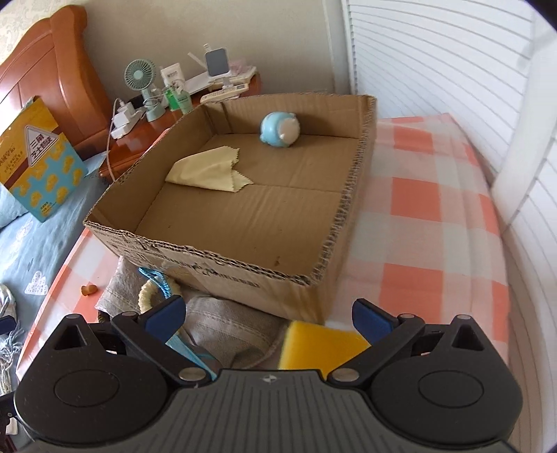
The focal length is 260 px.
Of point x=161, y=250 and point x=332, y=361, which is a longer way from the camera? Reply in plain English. Point x=161, y=250 lies farther out.
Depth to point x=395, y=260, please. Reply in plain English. 20.3 cm or so.
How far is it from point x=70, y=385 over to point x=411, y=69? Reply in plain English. About 61.1 cm apart.
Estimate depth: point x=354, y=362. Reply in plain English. Close to 6.6 cm.
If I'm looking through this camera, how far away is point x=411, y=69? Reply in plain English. Maybe 38.5 cm.
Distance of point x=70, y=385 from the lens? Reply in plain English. About 4.4 cm.
